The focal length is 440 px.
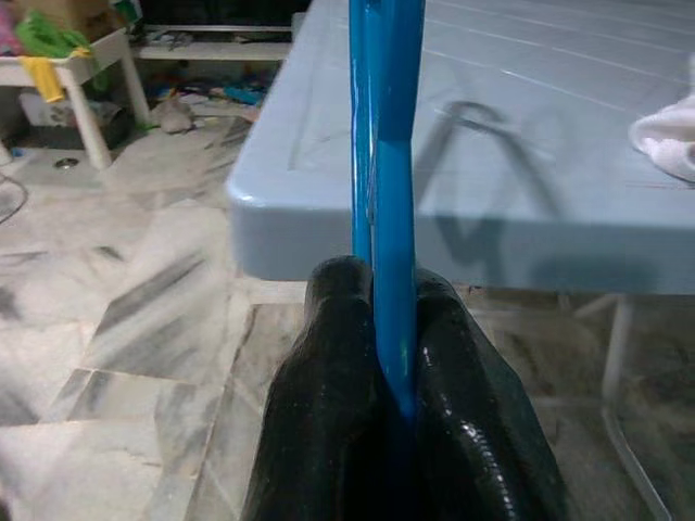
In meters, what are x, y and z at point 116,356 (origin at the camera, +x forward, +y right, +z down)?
(1.004, -0.537, 0.224)

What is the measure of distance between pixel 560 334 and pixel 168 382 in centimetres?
90.7

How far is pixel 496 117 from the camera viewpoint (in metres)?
0.294

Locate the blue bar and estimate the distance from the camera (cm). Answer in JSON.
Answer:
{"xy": [389, 195], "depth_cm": 7.1}

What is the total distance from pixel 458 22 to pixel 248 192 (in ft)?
1.536

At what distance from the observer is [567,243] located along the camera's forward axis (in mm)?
197

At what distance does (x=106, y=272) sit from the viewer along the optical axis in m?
1.212

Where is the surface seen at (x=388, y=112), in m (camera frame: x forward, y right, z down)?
(0.072, 0.006, -0.024)

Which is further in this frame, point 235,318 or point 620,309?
point 235,318

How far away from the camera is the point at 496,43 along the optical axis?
46.7cm

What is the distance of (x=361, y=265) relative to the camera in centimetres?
8.4

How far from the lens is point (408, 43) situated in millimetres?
68

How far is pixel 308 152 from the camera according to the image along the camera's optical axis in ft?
0.783

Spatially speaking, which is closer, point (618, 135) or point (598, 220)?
point (598, 220)

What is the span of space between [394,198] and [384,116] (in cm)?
1.4

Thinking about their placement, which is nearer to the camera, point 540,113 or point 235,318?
point 540,113

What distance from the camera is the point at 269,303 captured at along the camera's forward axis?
3.708ft

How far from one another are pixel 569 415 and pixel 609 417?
72 mm
